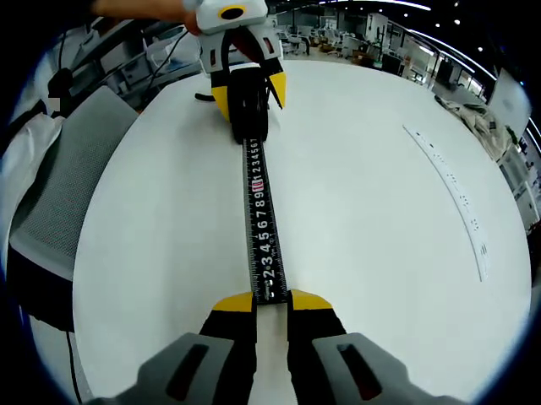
(1) whats closer to the camera point (370, 151) or point (257, 260)
Tell me briefly.
Solution: Closer: point (257, 260)
(2) Would you say point (346, 140) sits under 12 centimetres away from the camera? Yes or no?
Solution: no
(3) How far is point (322, 163) located from point (346, 140)? Round it. Tell me briefly.
Solution: About 6 centimetres apart.
(4) In this image, is point (197, 164) over 10 centimetres away from the camera? Yes or no?
Solution: yes
(5) Please tell me the depth of point (322, 163) as seen from the camera. Round it. Tell me briefly.
Solution: It's about 19 centimetres away.
(6) What distance is there between point (197, 164) and point (257, 260)? Round it. Tell me briefly.
Solution: 14 centimetres or so.
(7) Tell me the distance from the viewpoint to point (255, 257). Round it. Tell me briefly.
Solution: Maybe 13 centimetres.
(8) Need depth of point (418, 202) from the camera. Round it. Tell me briefly.
Solution: 16 centimetres.
